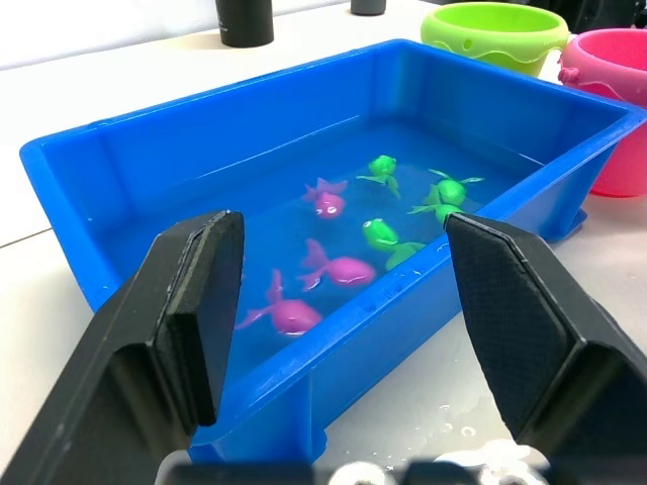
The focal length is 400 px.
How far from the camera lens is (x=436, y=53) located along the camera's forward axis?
0.319 meters

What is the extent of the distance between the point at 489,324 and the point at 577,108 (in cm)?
23.4

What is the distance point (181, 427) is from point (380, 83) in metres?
0.317

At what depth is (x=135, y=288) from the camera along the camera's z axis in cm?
6.0

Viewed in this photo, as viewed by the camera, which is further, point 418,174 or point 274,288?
point 418,174

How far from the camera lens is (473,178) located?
0.285m

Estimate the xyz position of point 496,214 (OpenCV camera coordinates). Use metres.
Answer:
(0.066, -0.009, 0.147)

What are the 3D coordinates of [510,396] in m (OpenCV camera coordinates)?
(0.033, 0.028, 0.069)

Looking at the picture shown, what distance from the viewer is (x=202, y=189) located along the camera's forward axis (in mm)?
272

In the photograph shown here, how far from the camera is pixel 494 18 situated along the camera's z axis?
389 millimetres

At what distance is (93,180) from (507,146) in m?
0.273

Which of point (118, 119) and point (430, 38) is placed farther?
point (430, 38)

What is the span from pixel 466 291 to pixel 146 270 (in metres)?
0.064

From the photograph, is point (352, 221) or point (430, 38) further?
point (430, 38)

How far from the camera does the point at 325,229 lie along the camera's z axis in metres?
0.246

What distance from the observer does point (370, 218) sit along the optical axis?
0.251 metres

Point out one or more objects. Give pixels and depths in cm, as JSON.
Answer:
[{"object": "black flask", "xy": [244, 20], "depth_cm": 57.1}]

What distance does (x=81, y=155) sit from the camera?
22.1 centimetres
